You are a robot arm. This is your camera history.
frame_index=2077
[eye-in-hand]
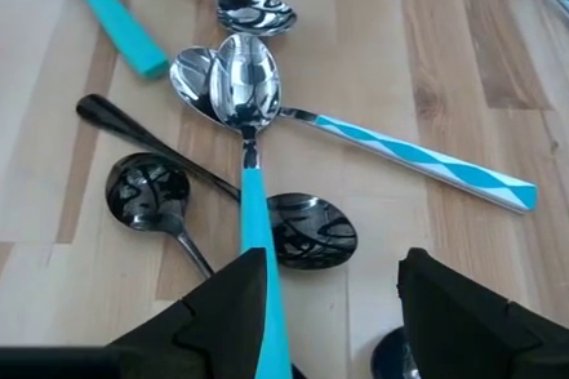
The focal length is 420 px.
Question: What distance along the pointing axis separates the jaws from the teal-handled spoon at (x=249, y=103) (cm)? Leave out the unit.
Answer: 12.4

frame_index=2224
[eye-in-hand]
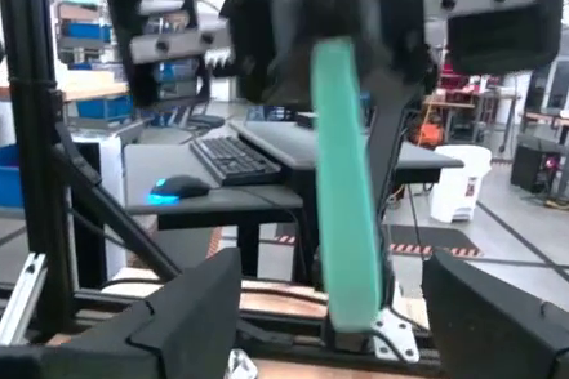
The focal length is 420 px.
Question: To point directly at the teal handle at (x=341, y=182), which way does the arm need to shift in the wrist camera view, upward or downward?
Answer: up

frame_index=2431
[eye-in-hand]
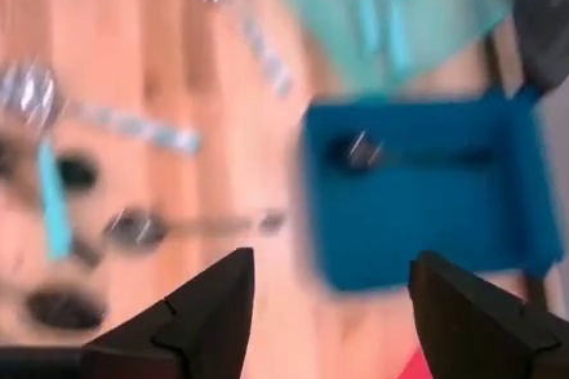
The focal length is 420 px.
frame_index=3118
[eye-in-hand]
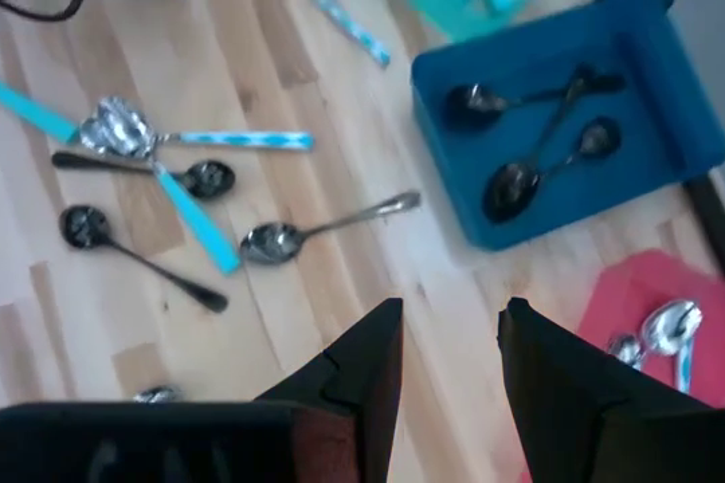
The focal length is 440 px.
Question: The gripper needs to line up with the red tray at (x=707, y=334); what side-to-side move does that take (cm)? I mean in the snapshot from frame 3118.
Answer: 28.6 right

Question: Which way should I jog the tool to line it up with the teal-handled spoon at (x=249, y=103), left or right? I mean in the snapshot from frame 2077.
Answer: left

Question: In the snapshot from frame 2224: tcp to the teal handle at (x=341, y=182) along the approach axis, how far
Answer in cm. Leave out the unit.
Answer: 2.8

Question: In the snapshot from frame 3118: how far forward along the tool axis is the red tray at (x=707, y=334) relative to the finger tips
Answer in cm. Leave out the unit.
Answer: 27.7

